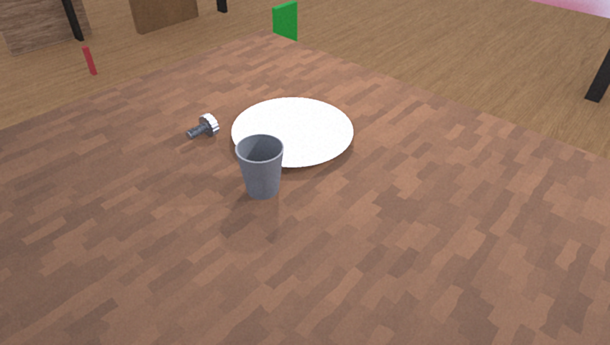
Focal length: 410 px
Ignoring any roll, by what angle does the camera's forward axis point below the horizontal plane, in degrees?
roughly 40°
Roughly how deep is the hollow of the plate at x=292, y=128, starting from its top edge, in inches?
roughly 0.7 inches
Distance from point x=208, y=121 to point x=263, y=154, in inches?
roughly 6.7 inches
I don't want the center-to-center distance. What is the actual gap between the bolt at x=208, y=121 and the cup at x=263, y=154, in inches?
roughly 5.9 inches
